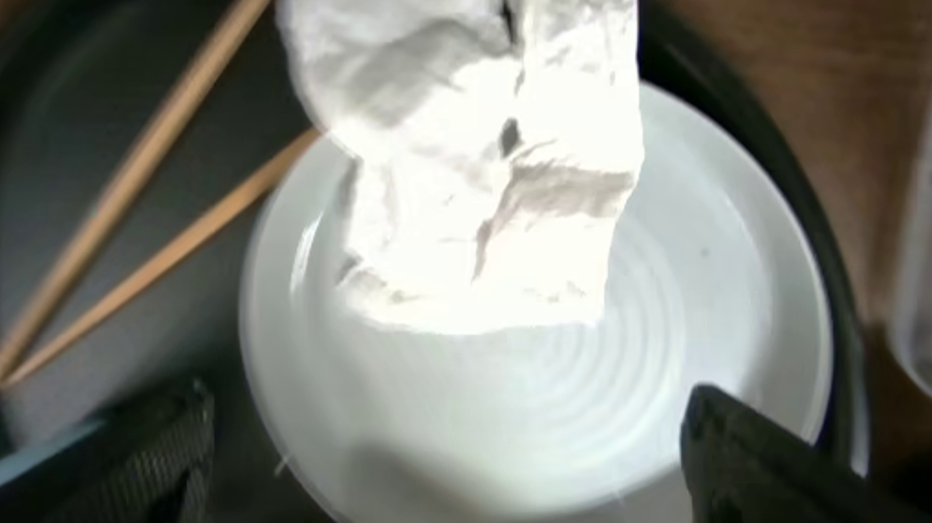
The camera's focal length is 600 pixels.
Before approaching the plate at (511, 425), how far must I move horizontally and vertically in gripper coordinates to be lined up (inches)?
The gripper should go 0.9 in to the right and 3.7 in down.
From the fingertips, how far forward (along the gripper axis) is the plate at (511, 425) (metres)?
0.089 m from the fingertips.
